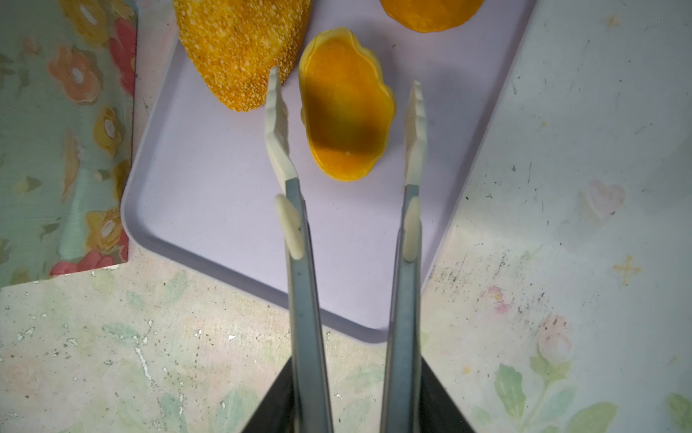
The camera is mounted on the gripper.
The direct distance between the seeded loaf near <240, 49> and the small orange pastry near <344, 108> works out to eighty-four millimetres.
The image puts the small orange pastry near <344, 108> at a depth of one hundred sixty-nine millimetres.
Comparing how far point <512, 361> and the seeded loaf near <240, 49> are from the camera, the farther is point <512, 361>.
Point <321, 81> sits one hundred sixty-two millimetres from the camera.
Point <415, 62> and point <115, 390> are four hundred one millimetres apart.
Judging by eye, point <415, 62> is two hundred fifteen millimetres from the camera.
Point <233, 177> appears at a camera distance of two hundred nineteen millimetres.
